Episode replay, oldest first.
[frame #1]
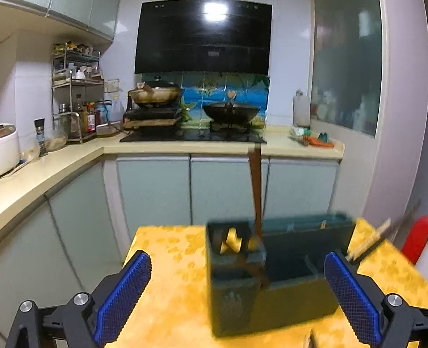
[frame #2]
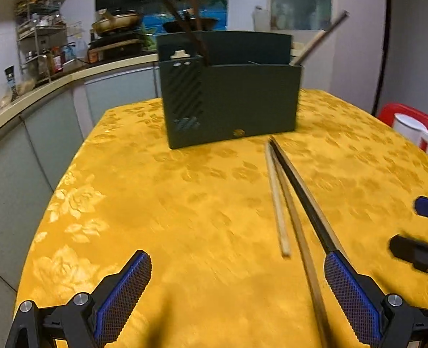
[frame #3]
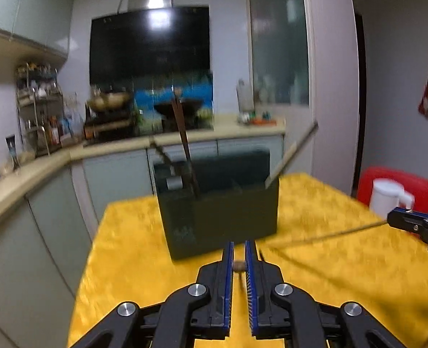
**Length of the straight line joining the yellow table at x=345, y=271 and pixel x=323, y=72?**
As the crow flies, the yellow table at x=345, y=271 to pixel x=323, y=72 is 91 cm.

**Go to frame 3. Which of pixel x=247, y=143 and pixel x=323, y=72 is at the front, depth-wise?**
Checking pixel x=247, y=143 against pixel x=323, y=72, the one with less depth is pixel x=323, y=72.

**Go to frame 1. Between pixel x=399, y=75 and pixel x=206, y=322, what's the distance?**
In the real scene, pixel x=399, y=75 and pixel x=206, y=322 are separated by 105 cm, point to point.

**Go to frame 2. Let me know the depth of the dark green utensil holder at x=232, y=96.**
In camera coordinates, the dark green utensil holder at x=232, y=96 has a depth of 30 cm.

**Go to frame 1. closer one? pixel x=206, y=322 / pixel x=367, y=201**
In the comparison between pixel x=206, y=322 and pixel x=367, y=201, the closer to the camera is pixel x=206, y=322.

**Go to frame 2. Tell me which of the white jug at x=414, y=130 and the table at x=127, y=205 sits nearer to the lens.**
Between the white jug at x=414, y=130 and the table at x=127, y=205, the one closer to the camera is the table.

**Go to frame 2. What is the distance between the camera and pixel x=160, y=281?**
Seen from the camera, pixel x=160, y=281 lies at a depth of 15 cm.

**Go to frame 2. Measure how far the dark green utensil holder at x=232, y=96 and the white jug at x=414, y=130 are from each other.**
A straight line from the dark green utensil holder at x=232, y=96 to the white jug at x=414, y=130 would be 65 cm long.

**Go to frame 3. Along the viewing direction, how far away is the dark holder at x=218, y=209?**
By my estimate, the dark holder at x=218, y=209 is 36 cm from the camera.

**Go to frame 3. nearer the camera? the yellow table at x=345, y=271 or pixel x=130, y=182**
In the depth comparison of the yellow table at x=345, y=271 and pixel x=130, y=182, the closer one is the yellow table at x=345, y=271.

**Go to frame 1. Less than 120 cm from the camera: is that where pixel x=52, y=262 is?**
Yes.

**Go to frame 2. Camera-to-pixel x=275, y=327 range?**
The camera sees pixel x=275, y=327 at a depth of 12 cm.

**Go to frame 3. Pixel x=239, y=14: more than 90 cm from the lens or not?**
Yes.

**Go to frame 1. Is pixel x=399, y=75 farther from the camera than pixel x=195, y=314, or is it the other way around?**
Of the two, pixel x=399, y=75 and pixel x=195, y=314, the farther is pixel x=399, y=75.

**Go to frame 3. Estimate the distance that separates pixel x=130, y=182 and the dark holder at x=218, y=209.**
From pixel x=130, y=182 to the dark holder at x=218, y=209 it is 89 cm.

